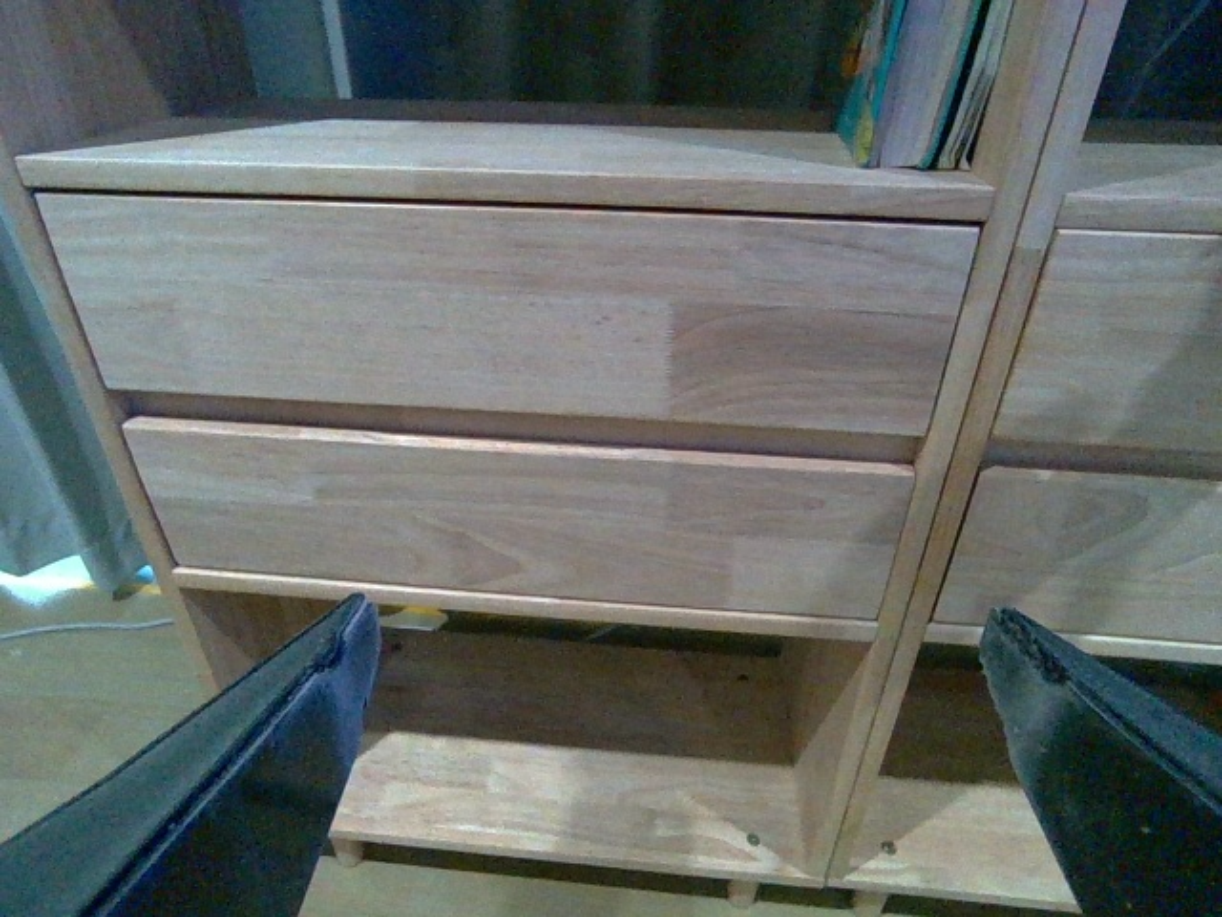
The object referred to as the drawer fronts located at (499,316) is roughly 54.3 centimetres long.
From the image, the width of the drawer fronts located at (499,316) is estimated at 12.5 centimetres.
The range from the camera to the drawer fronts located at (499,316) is 45.5 centimetres.
